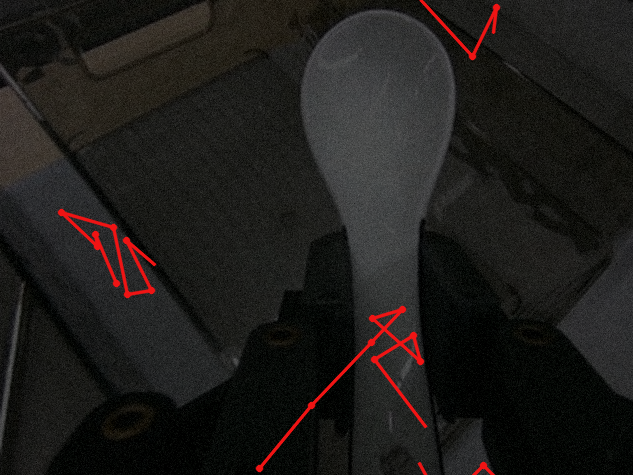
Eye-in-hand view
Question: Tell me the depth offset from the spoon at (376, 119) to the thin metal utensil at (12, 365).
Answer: around 12.3 cm

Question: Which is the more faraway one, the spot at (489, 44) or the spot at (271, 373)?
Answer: the spot at (489, 44)

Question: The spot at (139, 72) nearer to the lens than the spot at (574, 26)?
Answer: yes

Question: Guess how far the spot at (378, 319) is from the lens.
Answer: around 9.2 cm

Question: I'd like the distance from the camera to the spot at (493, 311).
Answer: around 7.1 cm

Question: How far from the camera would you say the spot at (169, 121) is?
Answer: around 28.6 cm

